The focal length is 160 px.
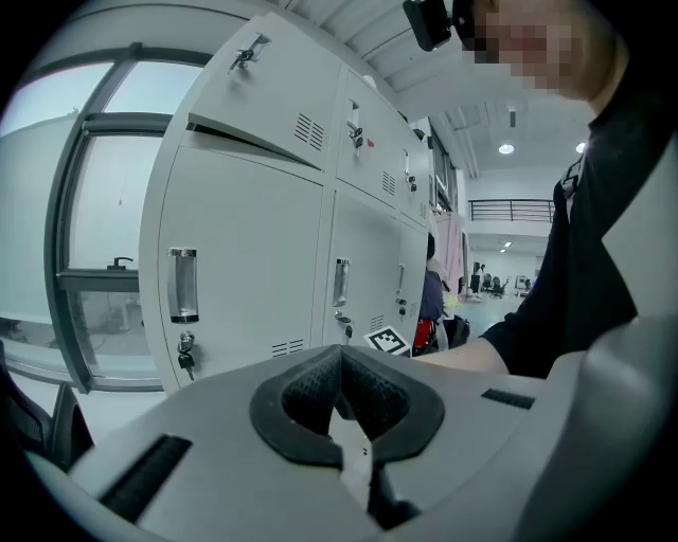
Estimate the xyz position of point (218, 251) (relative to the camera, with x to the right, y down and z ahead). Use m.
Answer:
(-0.176, -0.026, 0.200)

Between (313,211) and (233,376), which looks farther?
(313,211)

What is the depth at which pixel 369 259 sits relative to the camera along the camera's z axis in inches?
16.65

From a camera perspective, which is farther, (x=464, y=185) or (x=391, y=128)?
(x=464, y=185)

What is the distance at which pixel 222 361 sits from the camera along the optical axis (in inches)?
8.26

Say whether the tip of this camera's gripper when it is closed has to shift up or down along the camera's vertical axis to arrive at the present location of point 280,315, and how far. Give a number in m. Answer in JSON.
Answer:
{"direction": "down", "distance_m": 0.032}

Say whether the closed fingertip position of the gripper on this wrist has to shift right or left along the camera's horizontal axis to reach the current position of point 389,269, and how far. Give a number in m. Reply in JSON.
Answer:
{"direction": "right", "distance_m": 0.151}

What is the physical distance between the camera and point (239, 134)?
0.18 metres

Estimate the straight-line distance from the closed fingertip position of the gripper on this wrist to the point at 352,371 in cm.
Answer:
2.4

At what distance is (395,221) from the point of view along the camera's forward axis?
0.50 m

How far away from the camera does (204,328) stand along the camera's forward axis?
0.630 feet

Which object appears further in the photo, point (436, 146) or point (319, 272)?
point (436, 146)

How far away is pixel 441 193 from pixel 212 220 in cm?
374.6

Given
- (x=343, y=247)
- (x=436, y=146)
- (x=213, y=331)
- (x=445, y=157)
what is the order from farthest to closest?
(x=445, y=157), (x=436, y=146), (x=343, y=247), (x=213, y=331)

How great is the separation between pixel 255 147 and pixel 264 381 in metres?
0.31

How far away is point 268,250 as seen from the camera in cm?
25.0

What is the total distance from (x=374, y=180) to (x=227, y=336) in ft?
1.61

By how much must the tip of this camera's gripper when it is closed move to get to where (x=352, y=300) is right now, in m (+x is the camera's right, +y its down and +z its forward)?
(0.024, 0.024, 0.285)

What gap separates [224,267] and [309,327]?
0.20 metres

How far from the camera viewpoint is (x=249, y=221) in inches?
8.83

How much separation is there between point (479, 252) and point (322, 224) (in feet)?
21.75

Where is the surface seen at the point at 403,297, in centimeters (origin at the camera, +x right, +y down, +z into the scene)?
(24.5, 11.1, 58.8)

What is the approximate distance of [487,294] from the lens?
3788mm

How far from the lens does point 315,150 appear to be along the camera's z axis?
0.907ft

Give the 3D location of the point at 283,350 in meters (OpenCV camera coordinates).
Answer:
(-0.110, 0.161, 0.285)

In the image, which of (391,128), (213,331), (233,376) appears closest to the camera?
(233,376)

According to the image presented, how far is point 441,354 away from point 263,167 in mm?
435
